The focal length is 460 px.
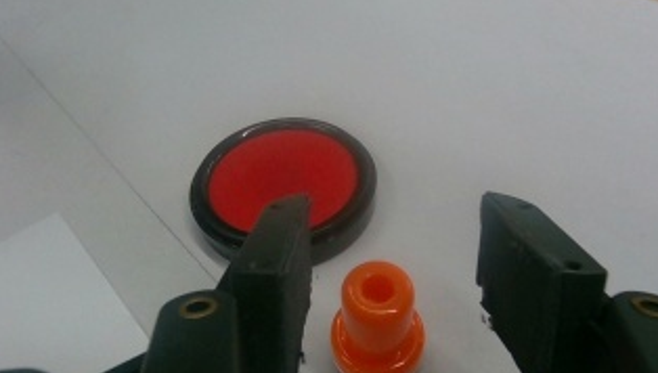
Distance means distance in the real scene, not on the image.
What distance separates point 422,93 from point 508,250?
0.150m

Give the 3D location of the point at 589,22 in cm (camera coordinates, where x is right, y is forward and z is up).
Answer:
(15.1, 25.8, 9.5)

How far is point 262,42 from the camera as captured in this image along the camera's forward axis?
26.7 centimetres

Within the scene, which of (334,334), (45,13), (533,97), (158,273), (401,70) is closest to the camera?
(334,334)

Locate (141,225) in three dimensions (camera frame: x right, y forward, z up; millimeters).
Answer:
(-72, 179, -15)

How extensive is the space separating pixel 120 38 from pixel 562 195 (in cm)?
25.9

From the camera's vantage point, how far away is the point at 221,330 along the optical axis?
6.3 cm

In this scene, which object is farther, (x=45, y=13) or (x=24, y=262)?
(x=45, y=13)

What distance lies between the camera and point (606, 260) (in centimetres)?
14.8

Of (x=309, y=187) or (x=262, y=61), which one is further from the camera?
(x=262, y=61)

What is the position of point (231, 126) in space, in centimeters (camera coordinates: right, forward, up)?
(-4.5, 21.6, 2.8)

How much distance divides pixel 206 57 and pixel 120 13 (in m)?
0.090

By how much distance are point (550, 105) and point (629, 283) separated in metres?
0.096

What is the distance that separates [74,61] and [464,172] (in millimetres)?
227

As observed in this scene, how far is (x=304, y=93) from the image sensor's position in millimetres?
230

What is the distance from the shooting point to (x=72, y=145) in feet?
0.710

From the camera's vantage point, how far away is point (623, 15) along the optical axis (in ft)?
0.852

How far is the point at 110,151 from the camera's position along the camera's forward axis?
0.211 metres

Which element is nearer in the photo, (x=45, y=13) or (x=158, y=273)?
(x=158, y=273)

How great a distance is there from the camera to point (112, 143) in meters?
0.215

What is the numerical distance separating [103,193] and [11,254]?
38 millimetres

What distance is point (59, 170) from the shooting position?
20.5 centimetres

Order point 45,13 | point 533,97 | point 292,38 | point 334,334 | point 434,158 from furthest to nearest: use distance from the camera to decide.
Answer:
point 45,13, point 292,38, point 533,97, point 434,158, point 334,334
